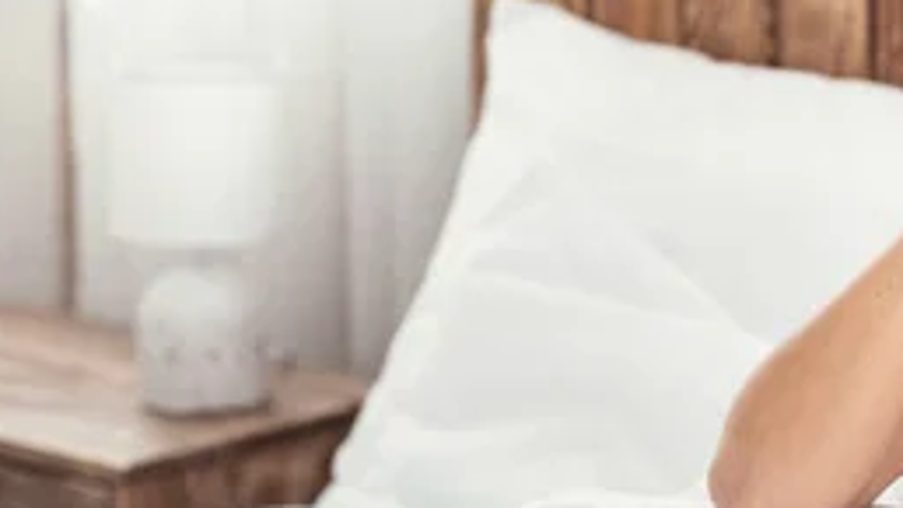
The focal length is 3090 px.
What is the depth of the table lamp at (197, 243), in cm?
276.4
